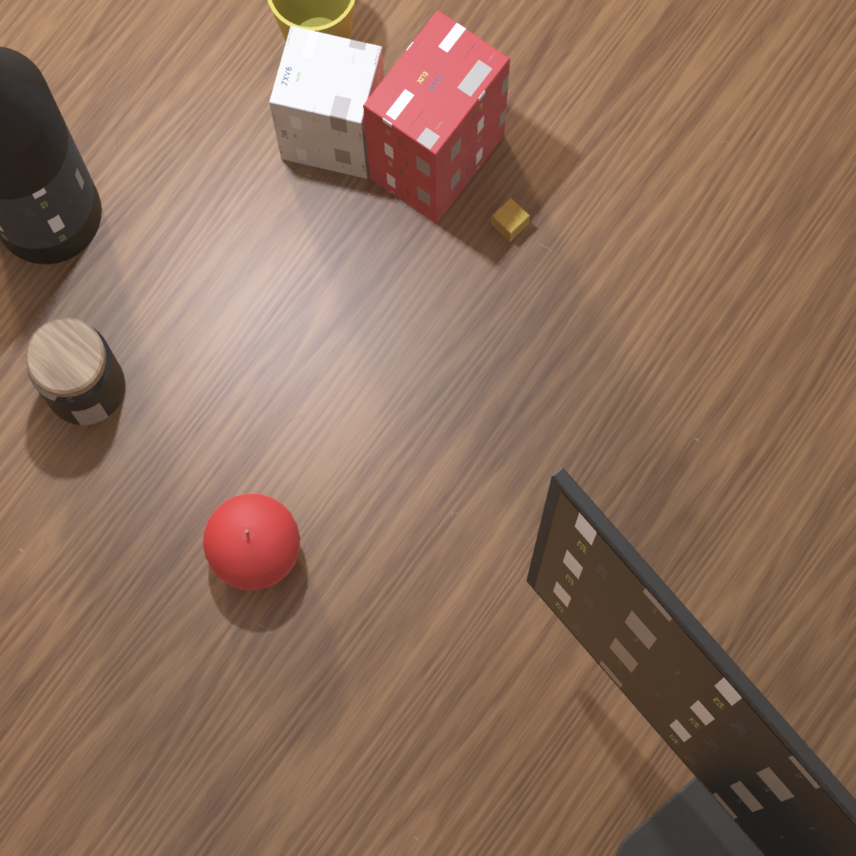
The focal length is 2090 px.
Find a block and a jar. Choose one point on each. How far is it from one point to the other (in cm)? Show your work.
Block: at (510, 219), depth ≈ 167.3 cm
Jar: at (74, 371), depth ≈ 156.7 cm
Gap in the image plane ≈ 35.4 cm
Depth gap = 167.3 − 156.7 = 10.6 cm
Distance = √(gap in the image plane² + depth gap²) = √(35.4² + 10.6²) = 37.0 cm
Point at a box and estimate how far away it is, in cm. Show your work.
Pixel: (324, 100)
Opposite edges: (273, 89), (362, 109)
Apparent size = √((362 − 273)² + (109 − 89)²) = 91 px
True size ≈ 7.0 cm
Depth = focal length × true size / apparent size = 2090 × 7.0 / 91 = 160.8 cm
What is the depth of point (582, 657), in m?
1.613
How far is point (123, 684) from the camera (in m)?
1.611
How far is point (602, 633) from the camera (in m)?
1.395
